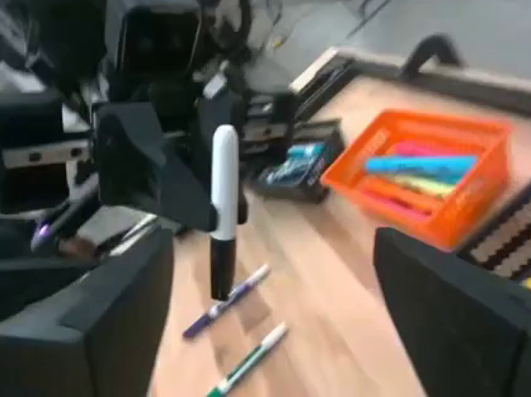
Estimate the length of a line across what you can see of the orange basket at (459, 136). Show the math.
Physical span ≈ 15.1 cm
Edge pixels: (365, 131), (494, 198)
Span in pixels = √((494 − 365)² + (198 − 131)²) = 145 px
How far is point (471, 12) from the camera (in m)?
2.178
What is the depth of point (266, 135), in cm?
27.4
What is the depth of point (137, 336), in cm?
7.6
